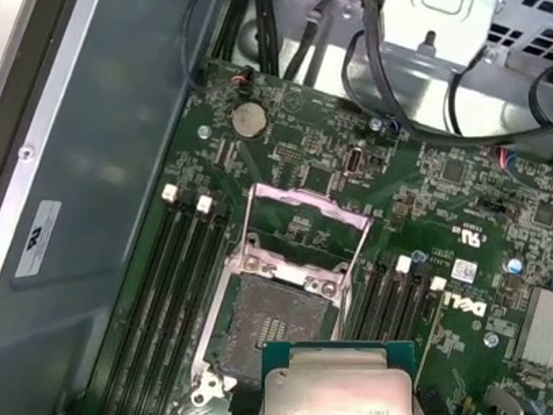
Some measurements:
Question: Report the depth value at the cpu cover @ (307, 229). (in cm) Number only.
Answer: 31.3

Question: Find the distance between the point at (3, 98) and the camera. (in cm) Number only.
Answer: 17.1

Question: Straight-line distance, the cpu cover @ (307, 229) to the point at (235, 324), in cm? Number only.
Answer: 6.8

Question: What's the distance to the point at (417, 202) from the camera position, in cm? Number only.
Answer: 31.0

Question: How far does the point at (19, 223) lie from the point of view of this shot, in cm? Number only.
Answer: 17.3

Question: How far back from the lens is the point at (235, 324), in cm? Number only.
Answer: 31.0

